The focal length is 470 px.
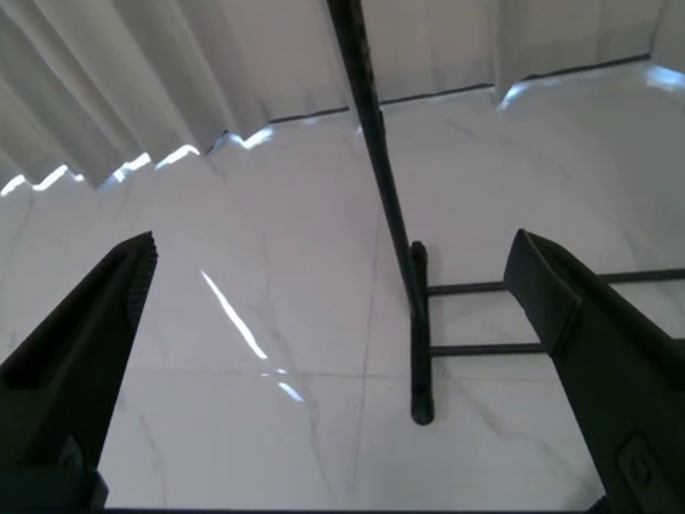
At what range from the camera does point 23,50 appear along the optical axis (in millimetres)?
1258

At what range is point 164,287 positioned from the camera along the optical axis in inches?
47.02

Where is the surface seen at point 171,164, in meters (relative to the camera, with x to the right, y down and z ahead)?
(-0.581, -0.313, 1.526)

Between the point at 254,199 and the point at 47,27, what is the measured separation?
0.75 m

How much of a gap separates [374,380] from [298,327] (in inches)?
8.39

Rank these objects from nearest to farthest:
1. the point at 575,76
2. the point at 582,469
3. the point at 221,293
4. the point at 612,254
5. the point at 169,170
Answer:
the point at 582,469, the point at 612,254, the point at 221,293, the point at 575,76, the point at 169,170

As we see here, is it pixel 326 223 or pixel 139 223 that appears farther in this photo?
pixel 139 223

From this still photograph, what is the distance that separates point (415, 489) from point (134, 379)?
0.66 metres

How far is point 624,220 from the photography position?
1.01 meters

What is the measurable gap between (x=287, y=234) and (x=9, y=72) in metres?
0.97

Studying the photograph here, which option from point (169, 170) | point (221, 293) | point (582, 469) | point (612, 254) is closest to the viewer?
point (582, 469)

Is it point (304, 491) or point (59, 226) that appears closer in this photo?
point (304, 491)

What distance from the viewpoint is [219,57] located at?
1325 mm

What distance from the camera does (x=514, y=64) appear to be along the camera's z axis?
4.285ft

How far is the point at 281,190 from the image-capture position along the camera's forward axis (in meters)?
1.32

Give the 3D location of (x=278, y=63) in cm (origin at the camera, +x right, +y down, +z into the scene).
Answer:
(-19.0, -57.2, 135.7)

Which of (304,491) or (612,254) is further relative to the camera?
(612,254)

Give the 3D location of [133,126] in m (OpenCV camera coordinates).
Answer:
(-0.680, -0.425, 1.443)

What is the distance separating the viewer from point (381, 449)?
32.56 inches

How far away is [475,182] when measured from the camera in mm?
1166

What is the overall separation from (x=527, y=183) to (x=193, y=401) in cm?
90.7

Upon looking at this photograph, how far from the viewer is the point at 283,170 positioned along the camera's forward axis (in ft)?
4.48

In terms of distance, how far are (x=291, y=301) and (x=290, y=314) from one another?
1.37 inches
